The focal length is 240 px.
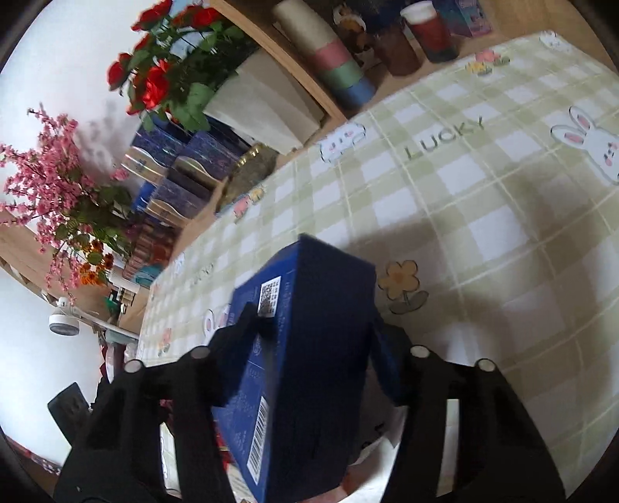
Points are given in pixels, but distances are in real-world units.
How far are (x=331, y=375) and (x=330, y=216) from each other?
17.2 centimetres

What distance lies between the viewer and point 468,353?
0.344 feet

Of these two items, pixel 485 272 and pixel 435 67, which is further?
pixel 435 67

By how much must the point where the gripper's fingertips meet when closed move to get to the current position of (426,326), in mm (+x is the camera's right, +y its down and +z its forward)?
(71, 13, 1)

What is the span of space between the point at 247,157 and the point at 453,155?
1.865 feet

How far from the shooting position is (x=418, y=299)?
5.61 inches

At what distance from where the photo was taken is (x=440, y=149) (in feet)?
0.596

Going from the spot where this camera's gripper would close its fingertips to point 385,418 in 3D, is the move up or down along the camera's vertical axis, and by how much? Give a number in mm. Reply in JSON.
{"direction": "down", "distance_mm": 70}

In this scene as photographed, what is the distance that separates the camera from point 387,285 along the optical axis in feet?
0.534

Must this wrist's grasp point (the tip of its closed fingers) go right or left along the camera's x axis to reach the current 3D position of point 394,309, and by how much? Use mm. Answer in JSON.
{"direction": "right", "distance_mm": 56}

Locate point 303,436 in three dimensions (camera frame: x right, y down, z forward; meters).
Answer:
(-0.003, 0.076, 0.073)

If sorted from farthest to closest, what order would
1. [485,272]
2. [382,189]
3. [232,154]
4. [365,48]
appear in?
[232,154]
[365,48]
[382,189]
[485,272]

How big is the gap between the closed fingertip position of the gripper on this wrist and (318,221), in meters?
0.133

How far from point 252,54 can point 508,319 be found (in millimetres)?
437

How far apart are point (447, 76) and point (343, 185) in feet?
0.722

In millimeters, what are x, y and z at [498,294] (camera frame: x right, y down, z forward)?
(111, 28, 107)

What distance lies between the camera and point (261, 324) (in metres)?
0.109

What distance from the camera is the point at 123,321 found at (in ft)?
3.880

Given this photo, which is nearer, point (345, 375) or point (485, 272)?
point (345, 375)

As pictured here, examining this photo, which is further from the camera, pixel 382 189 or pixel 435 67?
pixel 435 67

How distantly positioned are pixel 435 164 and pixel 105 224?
3.861ft

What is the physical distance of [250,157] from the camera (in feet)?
1.987

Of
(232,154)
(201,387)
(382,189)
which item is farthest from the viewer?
(232,154)

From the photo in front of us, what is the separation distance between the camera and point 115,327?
4.135ft

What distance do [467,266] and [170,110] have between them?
444mm

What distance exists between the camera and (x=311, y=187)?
28.5 cm

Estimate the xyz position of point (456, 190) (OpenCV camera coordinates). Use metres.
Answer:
(0.113, -0.044, 0.155)
